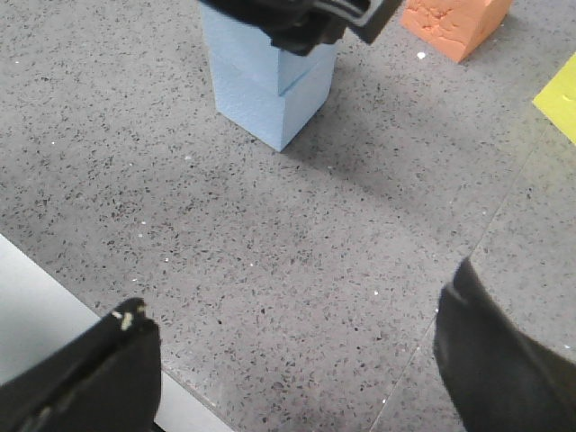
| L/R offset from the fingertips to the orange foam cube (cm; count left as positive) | -12.1 |
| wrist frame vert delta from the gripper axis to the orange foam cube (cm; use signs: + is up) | 7.9 |
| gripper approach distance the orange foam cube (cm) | 26.1 |
